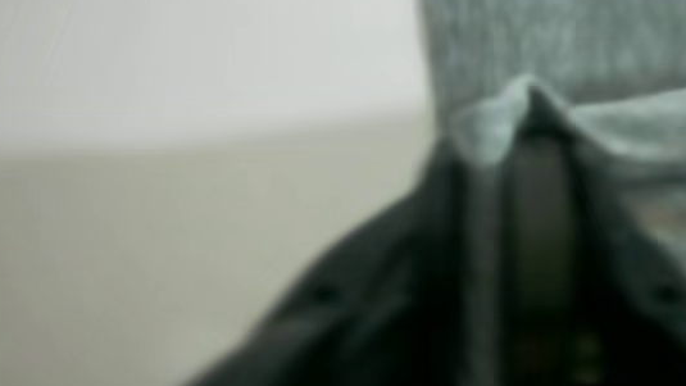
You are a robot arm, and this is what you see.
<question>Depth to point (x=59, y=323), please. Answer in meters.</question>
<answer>about 0.217m</answer>
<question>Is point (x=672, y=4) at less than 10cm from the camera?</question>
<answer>no</answer>
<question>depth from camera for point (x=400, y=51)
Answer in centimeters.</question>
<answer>about 19.2cm</answer>
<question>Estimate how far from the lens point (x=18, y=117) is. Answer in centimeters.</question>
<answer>about 22.1cm</answer>
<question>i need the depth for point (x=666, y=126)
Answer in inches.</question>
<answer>about 6.1in</answer>
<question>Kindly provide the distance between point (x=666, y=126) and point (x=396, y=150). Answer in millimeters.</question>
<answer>about 71mm</answer>
